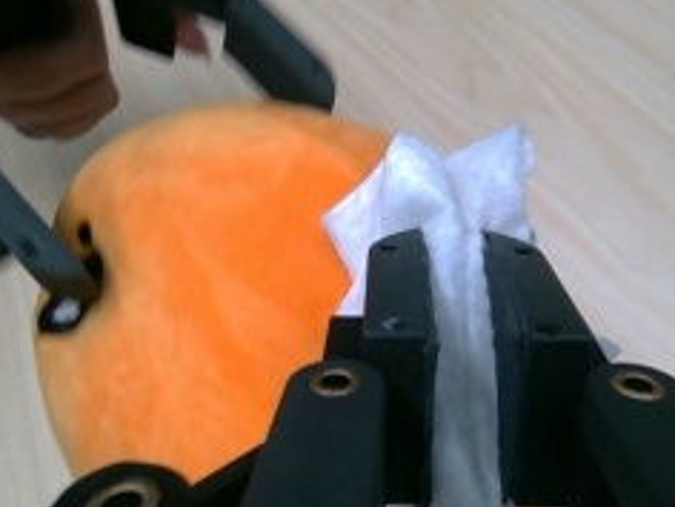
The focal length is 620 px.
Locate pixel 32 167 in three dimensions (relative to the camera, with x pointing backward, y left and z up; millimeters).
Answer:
(-305, 143, 41)

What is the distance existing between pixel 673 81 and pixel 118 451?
270 millimetres

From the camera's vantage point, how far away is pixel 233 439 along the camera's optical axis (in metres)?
0.097

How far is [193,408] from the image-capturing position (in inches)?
3.94

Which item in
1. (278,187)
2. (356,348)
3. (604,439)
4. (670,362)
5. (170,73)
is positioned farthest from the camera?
(170,73)

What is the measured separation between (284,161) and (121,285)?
0.046m

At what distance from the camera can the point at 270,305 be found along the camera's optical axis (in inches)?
4.25

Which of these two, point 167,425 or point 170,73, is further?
point 170,73

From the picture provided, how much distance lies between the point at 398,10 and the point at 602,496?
313 millimetres

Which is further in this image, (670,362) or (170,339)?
(670,362)

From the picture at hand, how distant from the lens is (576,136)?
0.257 m

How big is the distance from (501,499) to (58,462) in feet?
0.581

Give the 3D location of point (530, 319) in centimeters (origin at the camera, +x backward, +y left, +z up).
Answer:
(-7.3, -2.3, -0.8)

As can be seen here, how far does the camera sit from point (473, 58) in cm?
29.9

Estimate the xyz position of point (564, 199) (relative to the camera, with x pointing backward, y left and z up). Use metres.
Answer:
(-0.239, -0.090, 0.021)

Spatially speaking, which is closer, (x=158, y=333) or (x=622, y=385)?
(x=622, y=385)

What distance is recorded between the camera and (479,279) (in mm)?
93

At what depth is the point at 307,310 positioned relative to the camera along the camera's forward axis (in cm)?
10.7

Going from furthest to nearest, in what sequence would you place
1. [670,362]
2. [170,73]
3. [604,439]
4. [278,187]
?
[170,73], [670,362], [278,187], [604,439]

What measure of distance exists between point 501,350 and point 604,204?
17.6 cm

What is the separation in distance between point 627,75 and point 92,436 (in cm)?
26.5

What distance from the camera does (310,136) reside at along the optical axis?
0.137 meters

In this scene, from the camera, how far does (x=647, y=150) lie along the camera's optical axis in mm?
246
